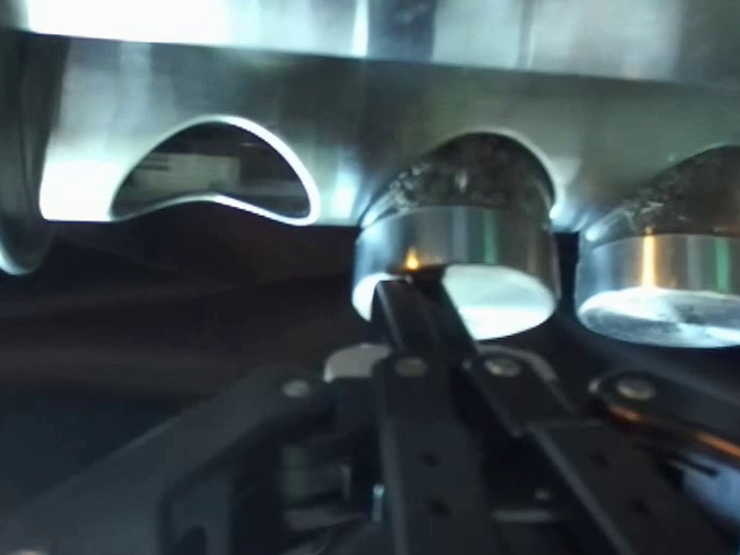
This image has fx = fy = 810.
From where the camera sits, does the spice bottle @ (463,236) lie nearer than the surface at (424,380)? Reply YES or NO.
NO
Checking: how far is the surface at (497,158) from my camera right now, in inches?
6.7 inches
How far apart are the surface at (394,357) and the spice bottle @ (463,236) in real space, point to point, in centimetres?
4.0 centimetres
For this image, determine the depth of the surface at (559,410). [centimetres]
11.9 centimetres
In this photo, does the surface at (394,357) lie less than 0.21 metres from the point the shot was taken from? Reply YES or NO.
YES
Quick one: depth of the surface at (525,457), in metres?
0.108 metres
